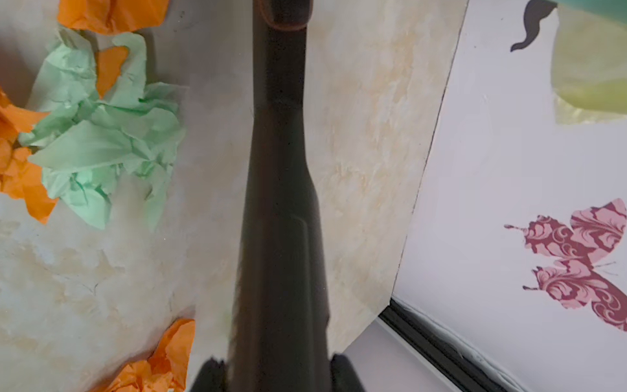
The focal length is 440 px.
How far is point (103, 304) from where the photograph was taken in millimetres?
282

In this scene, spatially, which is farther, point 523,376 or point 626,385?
point 523,376

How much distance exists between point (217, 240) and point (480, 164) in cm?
40.9

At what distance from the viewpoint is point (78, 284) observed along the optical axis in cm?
25.8

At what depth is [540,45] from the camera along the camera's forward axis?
0.490m

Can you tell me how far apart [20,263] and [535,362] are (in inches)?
27.68

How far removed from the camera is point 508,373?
75.5 centimetres

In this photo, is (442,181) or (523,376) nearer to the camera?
(442,181)

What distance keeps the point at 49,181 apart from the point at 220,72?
4.38 inches

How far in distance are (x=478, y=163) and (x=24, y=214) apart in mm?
544

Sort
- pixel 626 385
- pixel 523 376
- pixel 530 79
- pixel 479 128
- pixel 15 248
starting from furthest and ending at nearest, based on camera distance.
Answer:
pixel 523 376 → pixel 626 385 → pixel 479 128 → pixel 530 79 → pixel 15 248

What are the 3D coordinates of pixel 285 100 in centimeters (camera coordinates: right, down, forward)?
(-1.0, -3.0, 13.8)

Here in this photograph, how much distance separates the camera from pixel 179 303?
342mm

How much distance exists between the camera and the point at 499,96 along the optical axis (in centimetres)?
54.6

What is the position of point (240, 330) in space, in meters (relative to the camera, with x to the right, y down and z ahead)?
(-0.015, 0.024, 0.088)

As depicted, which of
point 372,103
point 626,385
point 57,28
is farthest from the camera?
point 626,385

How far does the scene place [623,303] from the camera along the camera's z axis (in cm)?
57.6

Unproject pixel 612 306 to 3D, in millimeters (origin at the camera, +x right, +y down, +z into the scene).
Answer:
(358, 119, 587)

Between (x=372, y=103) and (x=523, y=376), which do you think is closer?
(x=372, y=103)

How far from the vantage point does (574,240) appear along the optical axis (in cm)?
58.0

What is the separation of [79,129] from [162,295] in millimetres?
160

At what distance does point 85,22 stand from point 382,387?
718 millimetres

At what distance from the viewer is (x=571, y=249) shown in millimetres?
588
